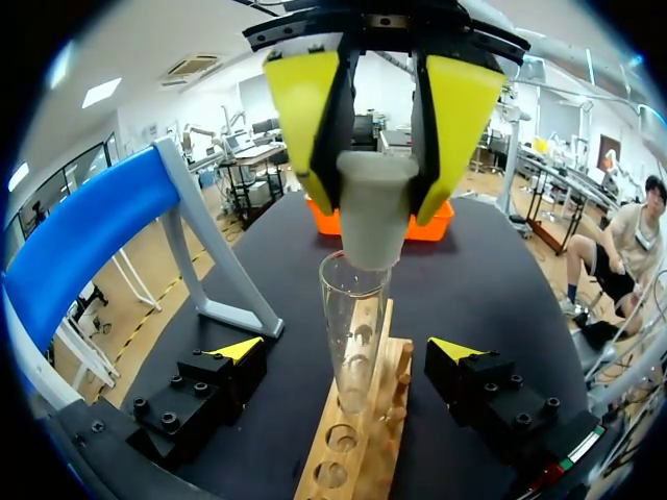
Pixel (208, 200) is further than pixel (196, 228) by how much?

296.9 centimetres

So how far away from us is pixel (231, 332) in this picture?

28.3 centimetres

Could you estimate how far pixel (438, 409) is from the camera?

18.4 centimetres

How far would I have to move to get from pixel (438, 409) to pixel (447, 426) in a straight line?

2.4 centimetres

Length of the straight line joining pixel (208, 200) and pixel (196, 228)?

379.9 centimetres

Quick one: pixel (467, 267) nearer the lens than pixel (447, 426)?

no

